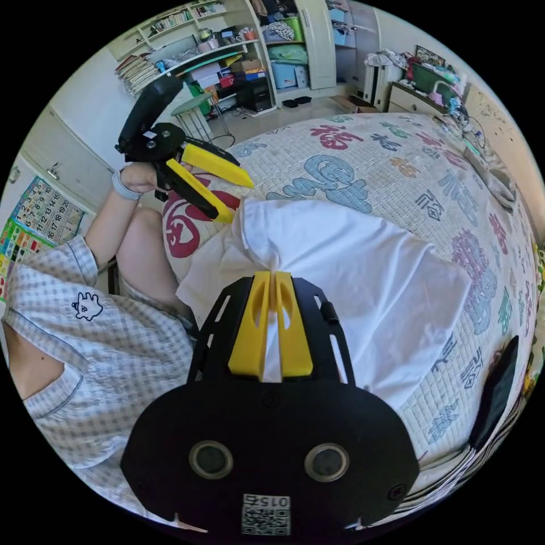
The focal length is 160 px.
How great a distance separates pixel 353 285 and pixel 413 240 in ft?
0.375

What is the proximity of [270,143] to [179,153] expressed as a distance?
191 mm

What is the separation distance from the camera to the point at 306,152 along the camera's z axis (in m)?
0.236

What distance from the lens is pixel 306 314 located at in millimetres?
81

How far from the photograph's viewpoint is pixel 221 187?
0.238 meters

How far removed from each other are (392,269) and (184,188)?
25.3 centimetres

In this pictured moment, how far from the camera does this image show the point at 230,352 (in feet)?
0.209

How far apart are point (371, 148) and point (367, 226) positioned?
0.207m

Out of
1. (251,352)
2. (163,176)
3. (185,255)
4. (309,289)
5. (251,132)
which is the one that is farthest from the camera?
(251,132)

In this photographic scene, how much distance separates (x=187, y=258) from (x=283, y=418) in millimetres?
228

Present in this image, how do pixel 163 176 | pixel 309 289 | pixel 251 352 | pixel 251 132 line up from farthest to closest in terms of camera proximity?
1. pixel 251 132
2. pixel 163 176
3. pixel 309 289
4. pixel 251 352

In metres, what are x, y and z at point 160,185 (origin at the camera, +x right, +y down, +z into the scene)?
(-0.136, -0.108, 0.146)

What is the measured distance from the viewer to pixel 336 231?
171mm

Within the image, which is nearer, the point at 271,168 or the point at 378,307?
the point at 378,307

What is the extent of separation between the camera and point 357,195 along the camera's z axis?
0.197 meters

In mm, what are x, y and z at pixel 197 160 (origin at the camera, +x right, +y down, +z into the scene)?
(-106, -159, 174)

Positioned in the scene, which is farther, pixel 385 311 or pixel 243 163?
pixel 243 163

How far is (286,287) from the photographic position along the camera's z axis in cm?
10.2

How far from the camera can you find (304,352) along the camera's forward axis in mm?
64

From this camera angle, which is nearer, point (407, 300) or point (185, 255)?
point (407, 300)

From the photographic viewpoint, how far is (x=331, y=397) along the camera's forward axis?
4.3 cm

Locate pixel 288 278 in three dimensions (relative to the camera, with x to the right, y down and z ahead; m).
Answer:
(0.010, 0.002, 0.110)

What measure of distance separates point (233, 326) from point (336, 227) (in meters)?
0.156
